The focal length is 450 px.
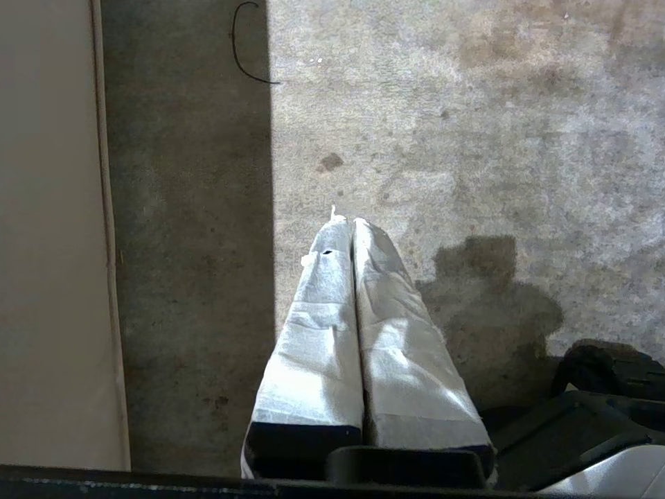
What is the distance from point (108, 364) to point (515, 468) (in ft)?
1.12

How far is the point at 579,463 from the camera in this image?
12.65 inches

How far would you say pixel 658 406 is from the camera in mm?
367

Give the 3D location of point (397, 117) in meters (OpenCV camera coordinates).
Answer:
(0.074, -0.150, 0.520)

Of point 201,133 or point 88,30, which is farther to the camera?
point 201,133

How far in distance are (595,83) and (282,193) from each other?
373 mm

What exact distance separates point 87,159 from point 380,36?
344mm

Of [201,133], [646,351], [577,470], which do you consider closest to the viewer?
[577,470]

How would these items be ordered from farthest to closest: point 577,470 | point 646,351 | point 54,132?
point 646,351
point 577,470
point 54,132

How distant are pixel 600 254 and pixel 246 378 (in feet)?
1.50

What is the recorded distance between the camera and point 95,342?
34.0cm

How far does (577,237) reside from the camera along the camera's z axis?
0.54 m

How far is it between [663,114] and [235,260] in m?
0.52

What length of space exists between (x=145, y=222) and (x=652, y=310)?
0.62 meters

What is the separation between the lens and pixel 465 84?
1.696 feet

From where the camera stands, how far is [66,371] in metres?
0.29

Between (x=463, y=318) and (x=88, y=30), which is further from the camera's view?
(x=463, y=318)

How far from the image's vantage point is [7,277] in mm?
231

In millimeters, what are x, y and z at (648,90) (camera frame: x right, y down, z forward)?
(353, -178, 522)

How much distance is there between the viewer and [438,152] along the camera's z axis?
52.7cm

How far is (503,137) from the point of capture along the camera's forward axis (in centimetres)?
52.6

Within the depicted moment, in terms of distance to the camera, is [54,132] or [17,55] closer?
[17,55]

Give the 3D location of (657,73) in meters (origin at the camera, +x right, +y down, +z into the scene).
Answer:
(0.360, -0.196, 0.520)
